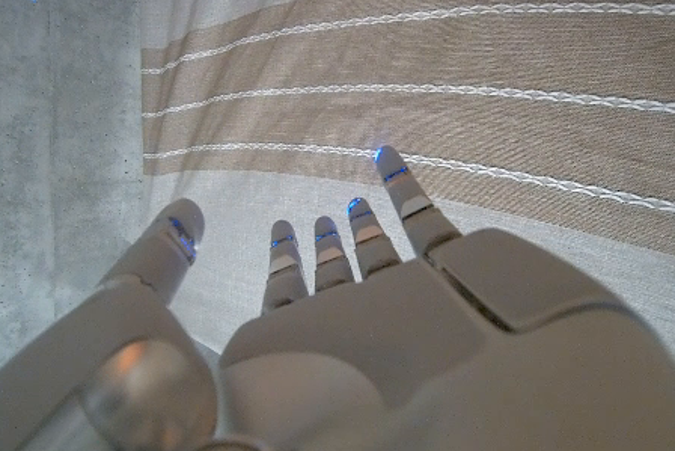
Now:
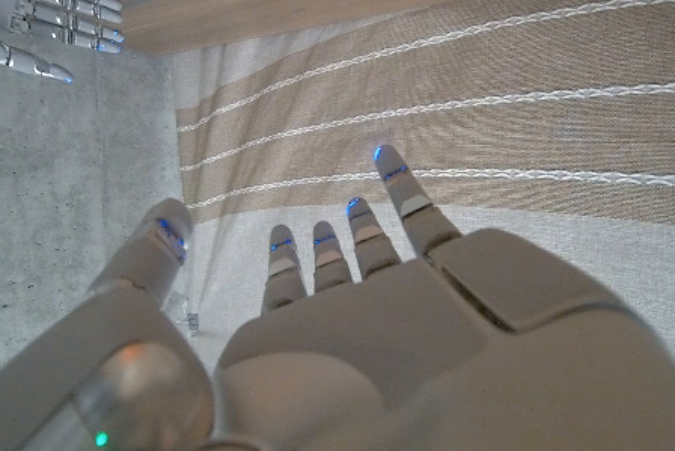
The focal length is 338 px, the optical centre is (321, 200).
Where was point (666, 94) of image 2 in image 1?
[634, 110]
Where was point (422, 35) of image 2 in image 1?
[407, 8]
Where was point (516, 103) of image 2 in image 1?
[489, 96]
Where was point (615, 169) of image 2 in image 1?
[573, 178]
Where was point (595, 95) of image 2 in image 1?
[567, 101]
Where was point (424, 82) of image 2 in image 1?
[402, 59]
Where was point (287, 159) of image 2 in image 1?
[255, 120]
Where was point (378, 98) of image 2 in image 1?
[354, 70]
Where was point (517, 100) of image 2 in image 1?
[491, 93]
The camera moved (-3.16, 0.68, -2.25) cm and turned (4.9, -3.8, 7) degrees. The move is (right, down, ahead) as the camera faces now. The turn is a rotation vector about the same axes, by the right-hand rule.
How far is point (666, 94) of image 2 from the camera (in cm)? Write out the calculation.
Match in image 1: (634, 110)
Lens distortion: small, but non-square pixels can throw off triangulation
Estimated depth ≈ 43.8 cm
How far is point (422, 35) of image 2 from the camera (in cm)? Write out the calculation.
Match in image 1: (407, 8)
Lens distortion: small, but non-square pixels can throw off triangulation
Estimated depth ≈ 59.1 cm
